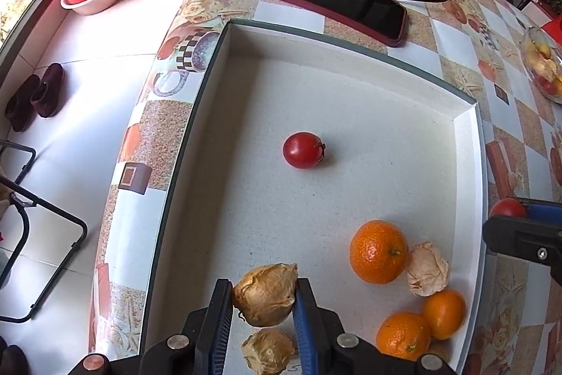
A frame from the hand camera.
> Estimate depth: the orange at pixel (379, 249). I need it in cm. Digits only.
14
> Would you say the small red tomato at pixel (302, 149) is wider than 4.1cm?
No
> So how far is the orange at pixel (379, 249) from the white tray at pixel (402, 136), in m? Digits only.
0.10
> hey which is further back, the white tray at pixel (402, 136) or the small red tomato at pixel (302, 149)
white tray
